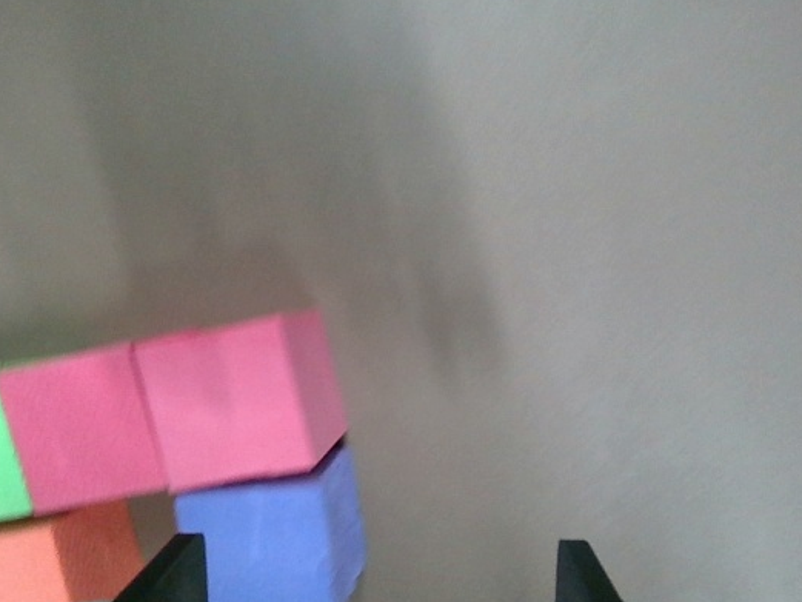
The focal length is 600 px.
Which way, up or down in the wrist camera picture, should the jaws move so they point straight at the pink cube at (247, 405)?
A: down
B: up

B

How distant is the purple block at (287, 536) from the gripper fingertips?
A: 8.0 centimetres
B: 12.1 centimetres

A

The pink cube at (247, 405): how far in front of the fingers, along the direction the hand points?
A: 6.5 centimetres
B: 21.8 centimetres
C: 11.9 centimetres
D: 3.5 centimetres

A

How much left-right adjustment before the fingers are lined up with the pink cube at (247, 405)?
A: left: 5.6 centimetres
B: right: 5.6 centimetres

A

